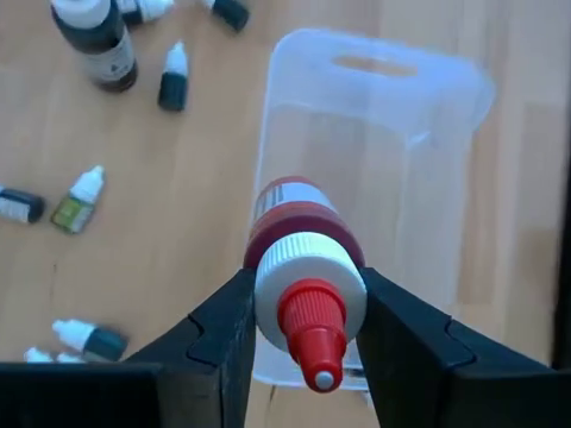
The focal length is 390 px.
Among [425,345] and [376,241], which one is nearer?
[425,345]

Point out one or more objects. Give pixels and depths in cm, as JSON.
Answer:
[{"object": "red bottle", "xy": [303, 257], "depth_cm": 9.2}, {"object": "tray", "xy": [444, 142], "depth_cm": 33.0}]

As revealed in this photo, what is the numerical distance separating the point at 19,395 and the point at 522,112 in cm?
40.6

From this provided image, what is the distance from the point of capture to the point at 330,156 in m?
0.305

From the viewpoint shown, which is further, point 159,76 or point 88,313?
point 159,76

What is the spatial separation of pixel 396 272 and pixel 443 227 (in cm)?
5.5

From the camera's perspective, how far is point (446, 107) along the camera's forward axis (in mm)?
333

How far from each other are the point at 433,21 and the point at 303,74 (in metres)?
0.127

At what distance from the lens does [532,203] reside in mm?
346

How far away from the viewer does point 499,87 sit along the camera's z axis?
34.7 cm

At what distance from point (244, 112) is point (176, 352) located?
253mm

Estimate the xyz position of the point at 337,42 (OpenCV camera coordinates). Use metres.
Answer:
(0.041, -0.138, 0.314)

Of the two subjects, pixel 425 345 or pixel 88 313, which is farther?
pixel 88 313

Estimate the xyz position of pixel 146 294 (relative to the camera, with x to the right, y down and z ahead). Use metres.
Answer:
(-0.098, 0.057, 0.264)

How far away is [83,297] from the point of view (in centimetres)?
25.4

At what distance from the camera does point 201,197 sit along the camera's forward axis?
0.914 feet

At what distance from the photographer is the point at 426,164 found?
32.4 centimetres

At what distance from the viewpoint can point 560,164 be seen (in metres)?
0.355
